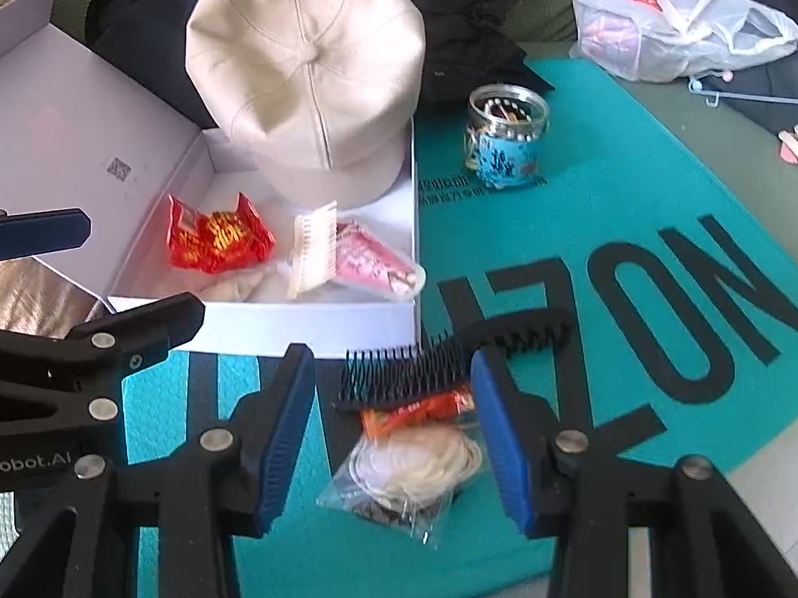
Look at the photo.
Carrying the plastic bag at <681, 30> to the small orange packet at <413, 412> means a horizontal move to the left in the frame.
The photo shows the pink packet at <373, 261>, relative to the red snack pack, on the right.
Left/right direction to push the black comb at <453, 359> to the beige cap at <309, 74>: left.
